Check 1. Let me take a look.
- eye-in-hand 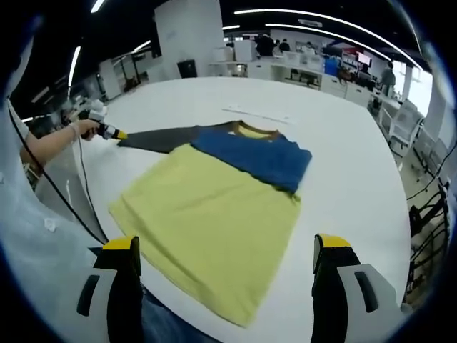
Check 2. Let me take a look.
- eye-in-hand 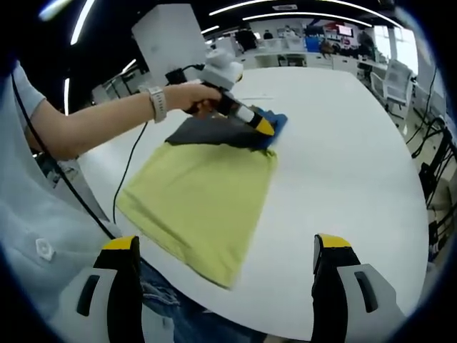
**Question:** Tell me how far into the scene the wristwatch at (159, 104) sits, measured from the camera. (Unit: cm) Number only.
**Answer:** 21.1

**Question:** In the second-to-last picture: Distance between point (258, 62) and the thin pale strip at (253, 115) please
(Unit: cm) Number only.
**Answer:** 202.8

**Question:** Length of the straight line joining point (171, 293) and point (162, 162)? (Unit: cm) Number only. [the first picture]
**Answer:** 30.7

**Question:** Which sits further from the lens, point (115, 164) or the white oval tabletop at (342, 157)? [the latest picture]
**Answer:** point (115, 164)

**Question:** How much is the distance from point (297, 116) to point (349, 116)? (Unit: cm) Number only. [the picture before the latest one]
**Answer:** 32.6

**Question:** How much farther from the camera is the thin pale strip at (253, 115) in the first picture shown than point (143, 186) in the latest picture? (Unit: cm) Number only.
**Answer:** 18.4

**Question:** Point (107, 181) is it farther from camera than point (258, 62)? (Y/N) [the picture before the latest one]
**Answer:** N

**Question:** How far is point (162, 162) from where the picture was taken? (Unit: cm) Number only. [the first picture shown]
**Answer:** 37.1

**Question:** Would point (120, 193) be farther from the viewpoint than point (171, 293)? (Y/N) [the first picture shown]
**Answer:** Y

